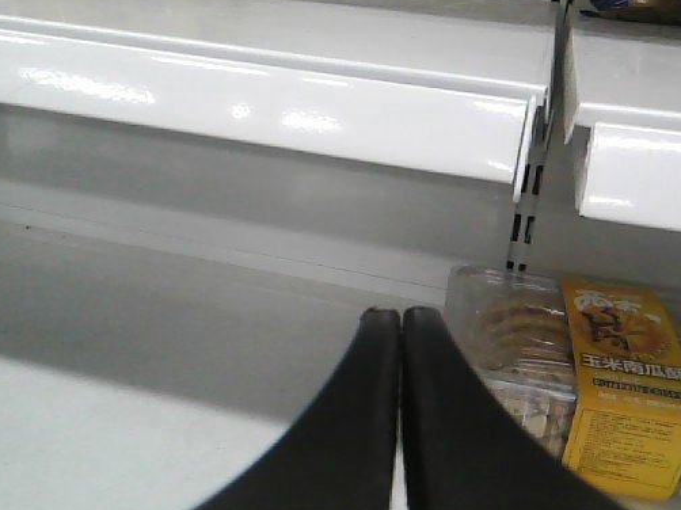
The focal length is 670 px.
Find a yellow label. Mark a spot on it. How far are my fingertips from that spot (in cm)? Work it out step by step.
Where the fingertips would meet: pixel (398, 358), depth ~ 12.0 cm
Yellow label: pixel (636, 422), depth ~ 40.7 cm
Ahead = object depth - fingertip depth = 40.7 - 12.0 = 28.7 cm
Right of the fingertips ~ 14.4 cm
Down from the fingertips ~ 11.0 cm
Straight-line distance = sqrt(ahead**2 + right**2 + down**2) = sqrt(28.7**2 + 14.4**2 + 11.0**2) = 33.9 cm
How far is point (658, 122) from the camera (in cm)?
20.0
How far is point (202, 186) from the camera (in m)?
0.690
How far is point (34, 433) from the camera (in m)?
0.474
